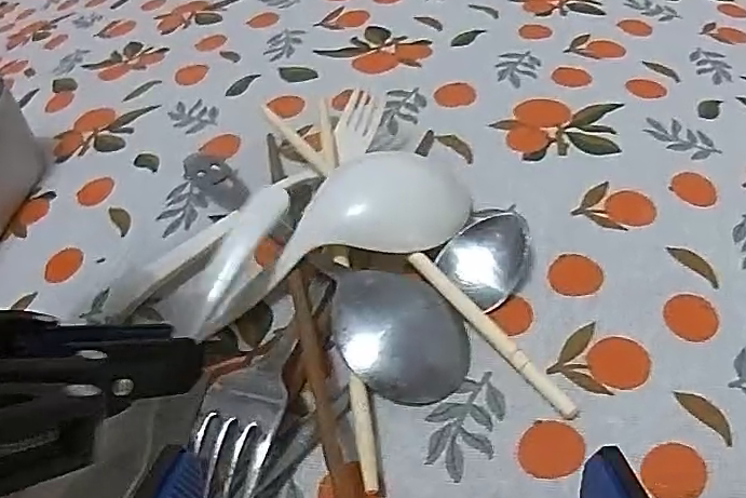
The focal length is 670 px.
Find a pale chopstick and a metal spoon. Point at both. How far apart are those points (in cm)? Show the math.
Pale chopstick: pixel (434, 277), depth ≈ 23.1 cm
Metal spoon: pixel (488, 257), depth ≈ 23.7 cm
Offset across the image ≈ 2.1 cm
Depth offset = 23.7 - 23.1 = 0.6 cm
Distance = √(offset across the image² + depth offset²) = √(2.1² + 0.6²) = 2.2 cm
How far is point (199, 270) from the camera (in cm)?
24.7
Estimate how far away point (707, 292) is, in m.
0.226
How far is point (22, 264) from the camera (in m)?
0.279
